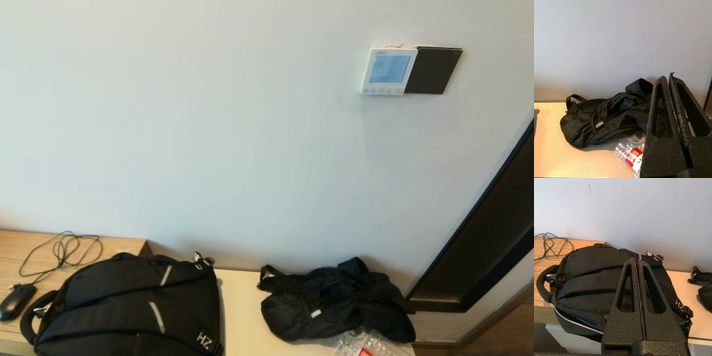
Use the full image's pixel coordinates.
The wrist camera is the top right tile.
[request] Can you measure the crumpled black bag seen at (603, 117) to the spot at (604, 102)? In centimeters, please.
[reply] 7.9 cm
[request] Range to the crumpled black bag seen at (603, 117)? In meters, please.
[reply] 0.699 m
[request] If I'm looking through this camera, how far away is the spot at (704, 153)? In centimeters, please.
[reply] 6.7 cm
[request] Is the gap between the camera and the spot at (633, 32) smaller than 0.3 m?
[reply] no
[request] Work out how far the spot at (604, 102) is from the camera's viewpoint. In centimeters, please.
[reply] 76.0 cm
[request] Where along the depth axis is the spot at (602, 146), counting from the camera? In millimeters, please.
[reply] 696 mm
